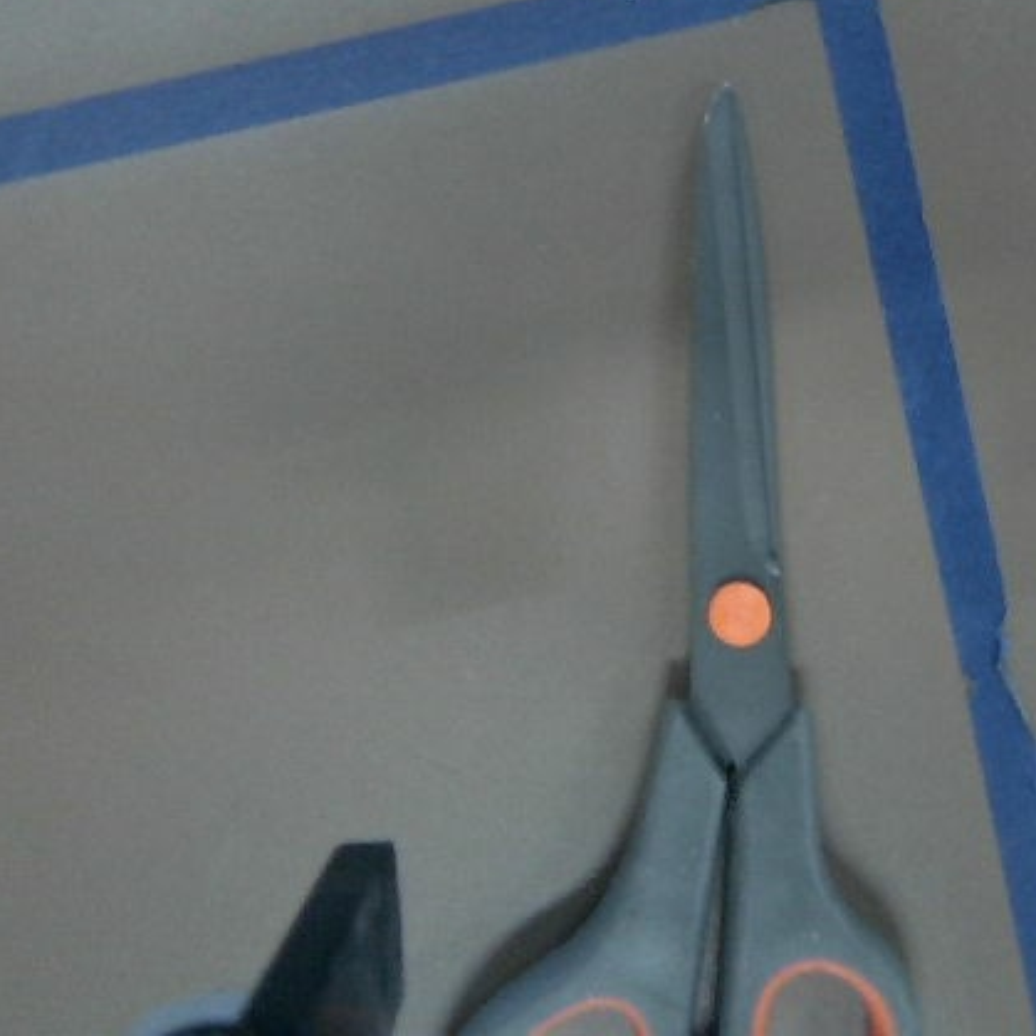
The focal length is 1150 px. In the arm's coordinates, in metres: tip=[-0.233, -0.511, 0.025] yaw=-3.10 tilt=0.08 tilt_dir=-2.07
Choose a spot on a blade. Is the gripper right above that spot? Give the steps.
Blade: pixel (740, 683)
Spot straight below the gripper: (718, 799)
Error right in the picture ≈ 0.004 m
Error up in the picture ≈ 0.019 m
Picture right, in the arm's axes = (cos(yaw), sin(yaw)) = (cos(-3.10), sin(-3.10)) = (-0.999, -0.042)
Picture up, in the arm's axes = (-sin(yaw), cos(yaw)) = (0.042, -0.999)
Move = error right × picture right + error up × picture up = 0.004 × (-0.999, -0.042) + 0.019 × (0.042, -0.999) = (-0.003, -0.019) m
New position = tip + move = (-0.233, -0.511) + (-0.003, -0.019) = (-0.236, -0.530) m
Length of the move = √((-0.003)² + (-0.019)²) = 0.019 m
Lined up (within 0.02 m)? 0.019 < 0.02, so yes
